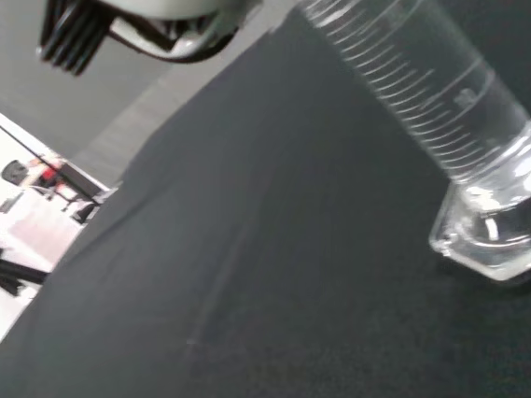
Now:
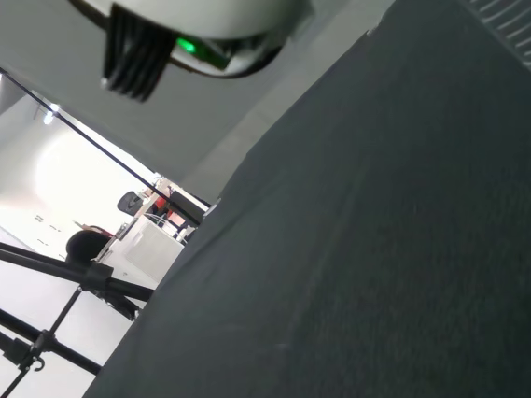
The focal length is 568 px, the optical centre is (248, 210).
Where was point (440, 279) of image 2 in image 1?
[335, 291]
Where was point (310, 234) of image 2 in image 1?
[216, 232]
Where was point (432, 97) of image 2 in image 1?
[332, 112]
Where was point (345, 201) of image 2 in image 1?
[251, 204]
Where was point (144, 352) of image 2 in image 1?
[39, 340]
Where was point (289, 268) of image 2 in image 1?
[196, 266]
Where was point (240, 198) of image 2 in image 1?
[143, 185]
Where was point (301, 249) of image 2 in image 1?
[208, 248]
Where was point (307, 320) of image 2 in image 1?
[214, 320]
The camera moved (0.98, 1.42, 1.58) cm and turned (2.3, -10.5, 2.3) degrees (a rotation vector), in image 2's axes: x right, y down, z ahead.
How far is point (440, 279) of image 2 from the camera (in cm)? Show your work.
Same point in image 1: (335, 291)
Lens distortion: small
Without the rotation = (335, 291) rotated by (-2.3, 10.5, -2.3) degrees = (451, 313)
Disparity in y = 313 - 279 = 34 px
Pixels from centre = 313 - 210 = 103 px
Depth = (focal length * move down - pixels from centre * move ahead) / disparity = (568 * 1.42 - 103 * 1.58) / 34 = (806.56 - 162.74) / 34 = 643.82 / 34 = 18.9 cm
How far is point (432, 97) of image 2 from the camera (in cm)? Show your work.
Same point in image 1: (332, 112)
Lens distortion: small
Without the rotation = (332, 112) rotated by (-2.3, 10.5, -2.3) degrees = (438, 126)
Disparity in y = 126 - 97 = 29 px
Pixels from centre = 126 - 210 = -84 px
Depth = (focal length * move down - pixels from centre * move ahead) / disparity = (568 * 1.42 - (-84) * 1.58) / 29 = (806.56 - (-132.72)) / 29 = 939.28 / 29 = 32.4 cm
